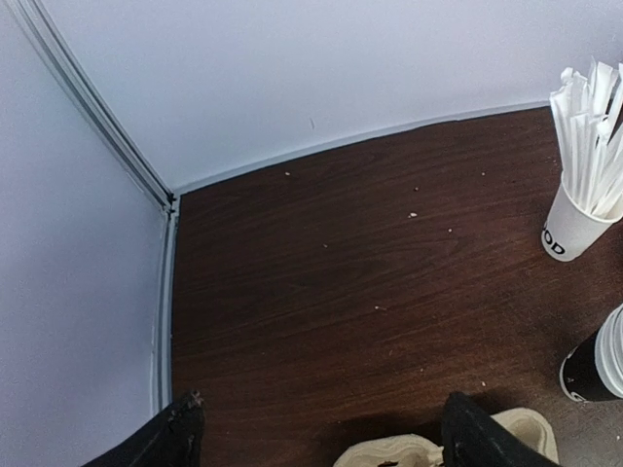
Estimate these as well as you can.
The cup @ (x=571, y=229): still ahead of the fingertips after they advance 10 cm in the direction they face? Yep
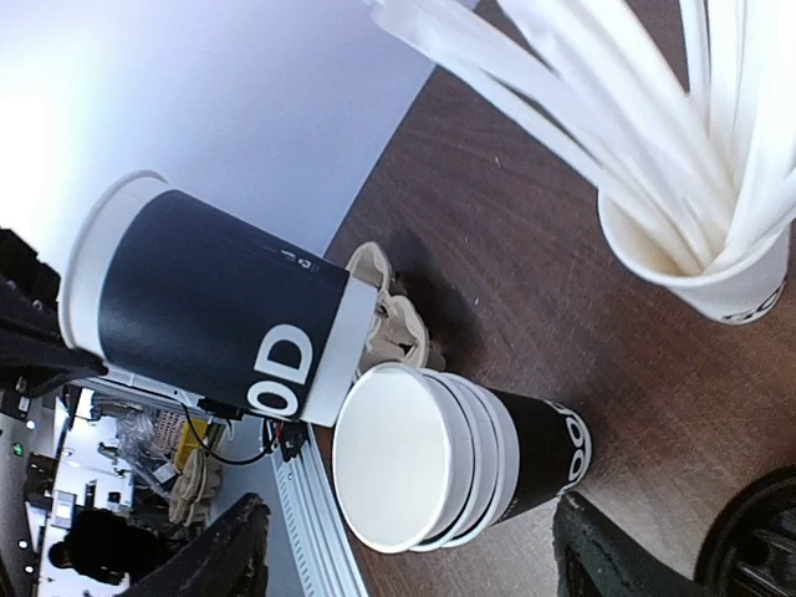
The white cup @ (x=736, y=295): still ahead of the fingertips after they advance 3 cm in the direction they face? Yep
